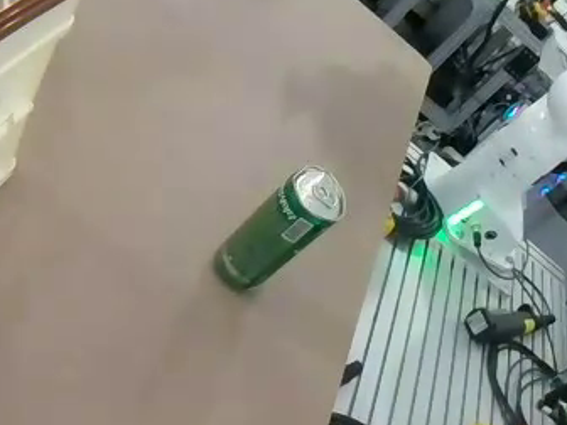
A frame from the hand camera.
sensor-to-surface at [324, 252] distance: 0.656 meters
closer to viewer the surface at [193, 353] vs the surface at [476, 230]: the surface at [193, 353]
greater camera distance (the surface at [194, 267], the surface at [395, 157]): the surface at [395, 157]
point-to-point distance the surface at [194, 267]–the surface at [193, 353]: 0.085 meters
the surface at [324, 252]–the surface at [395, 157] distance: 0.257 meters
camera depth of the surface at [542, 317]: 1.064 meters
